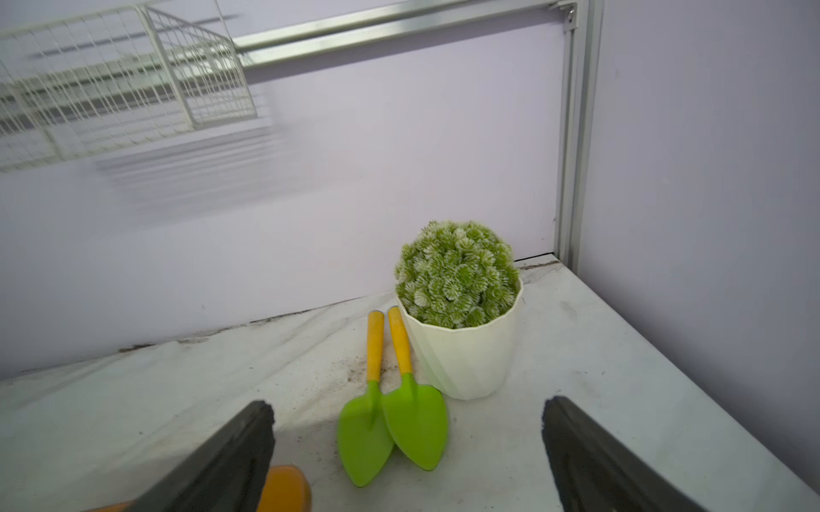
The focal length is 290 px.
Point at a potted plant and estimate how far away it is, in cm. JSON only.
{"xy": [459, 286], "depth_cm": 27.5}
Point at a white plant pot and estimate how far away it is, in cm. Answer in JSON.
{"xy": [465, 358], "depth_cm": 28.1}
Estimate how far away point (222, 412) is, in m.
0.39
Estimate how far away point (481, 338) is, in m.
0.27
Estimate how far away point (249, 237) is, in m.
0.47
